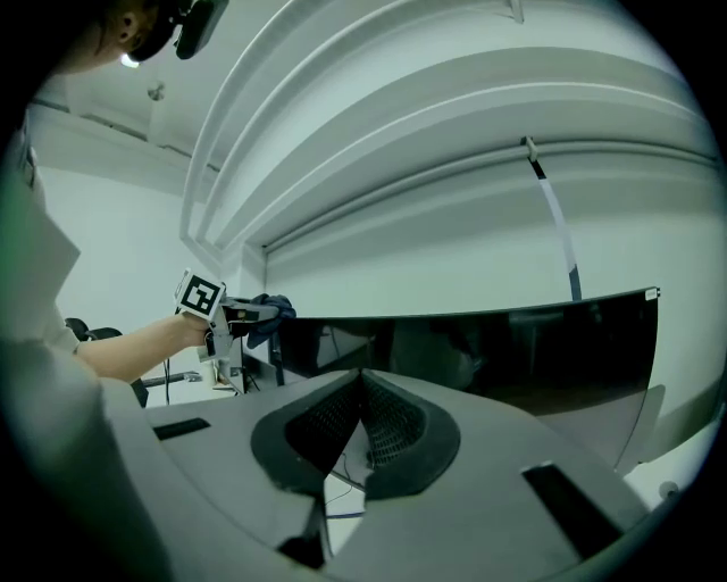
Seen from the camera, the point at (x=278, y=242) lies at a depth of 48.3 inches.
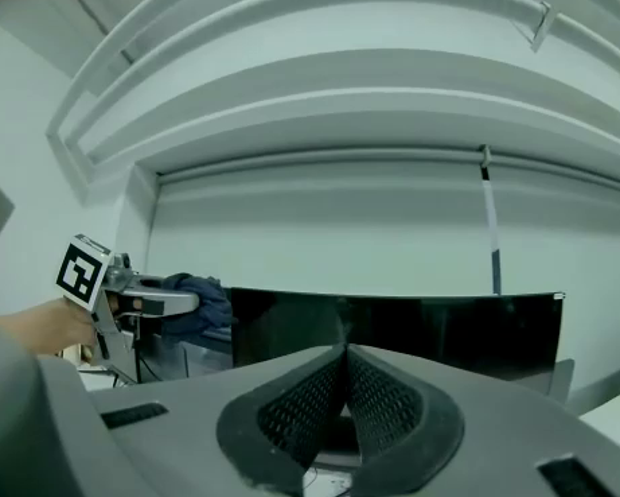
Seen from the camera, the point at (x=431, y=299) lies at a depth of 10.9 inches.
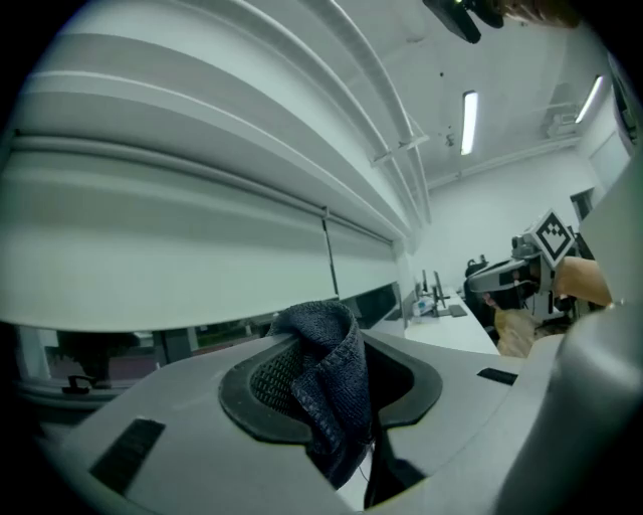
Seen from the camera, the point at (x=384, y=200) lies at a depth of 59.5 inches.
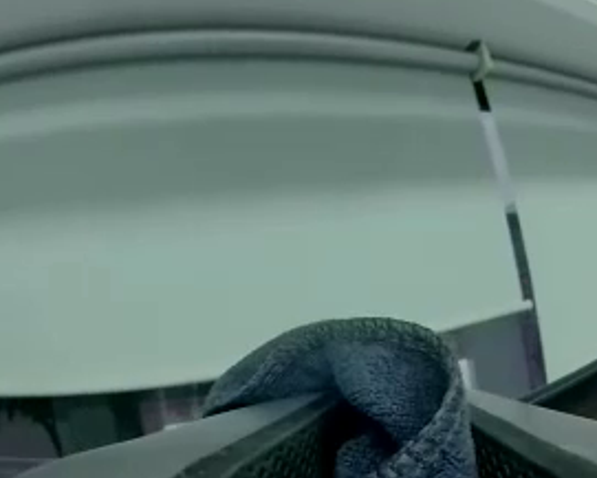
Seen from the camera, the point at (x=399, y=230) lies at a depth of 22.8 inches.
